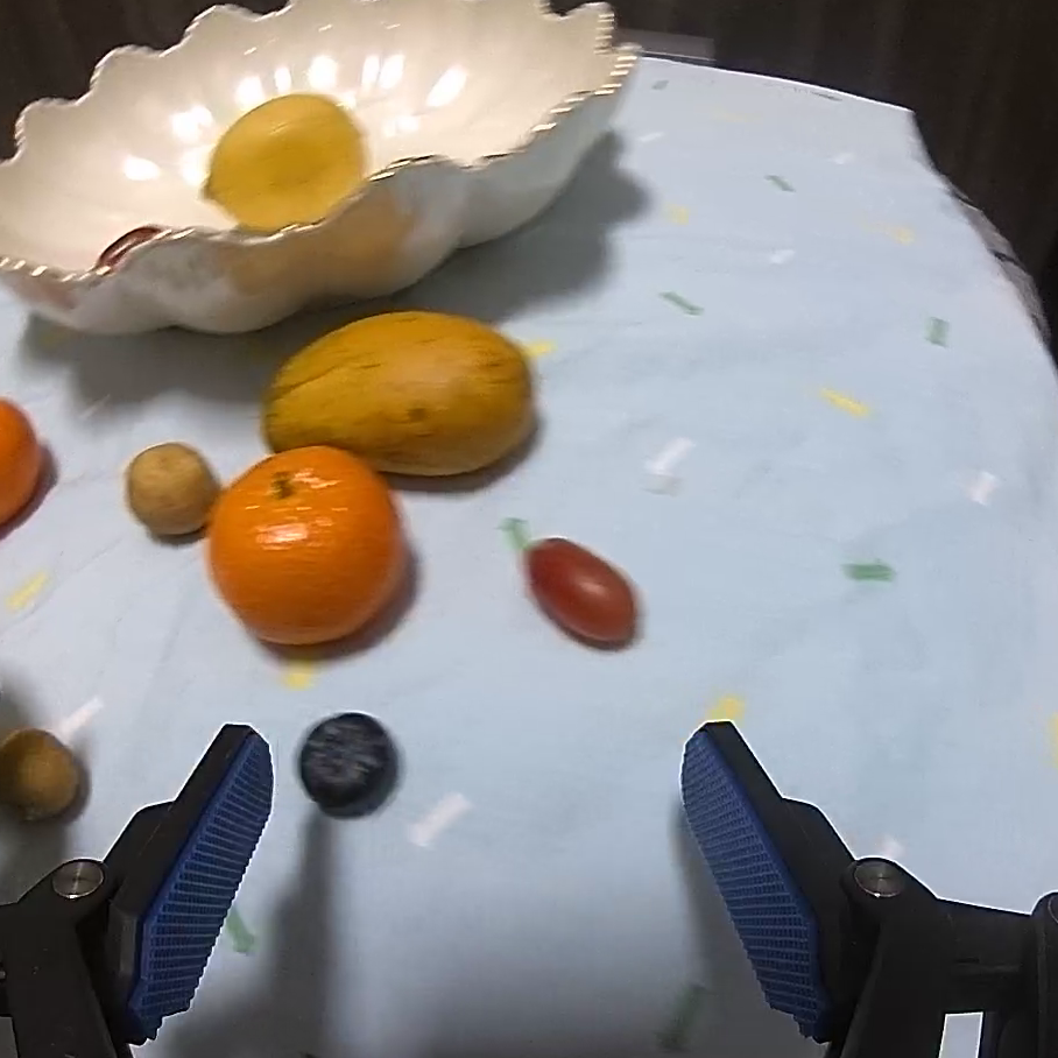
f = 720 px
[INFO] width of the blueberry at [348, 766] in scene: 2.2 centimeters
[INFO] camera depth of the blueberry at [348, 766]: 14.0 centimeters
